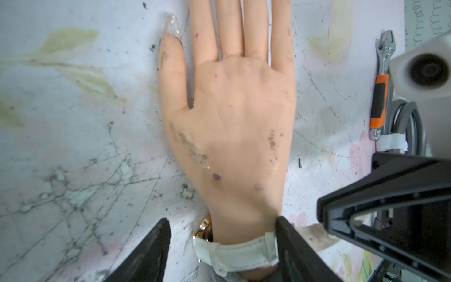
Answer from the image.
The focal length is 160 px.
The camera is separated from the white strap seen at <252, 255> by 10 cm.
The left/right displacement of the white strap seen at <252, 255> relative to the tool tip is 2 cm right.
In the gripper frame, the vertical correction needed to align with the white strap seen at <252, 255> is 2 cm down.
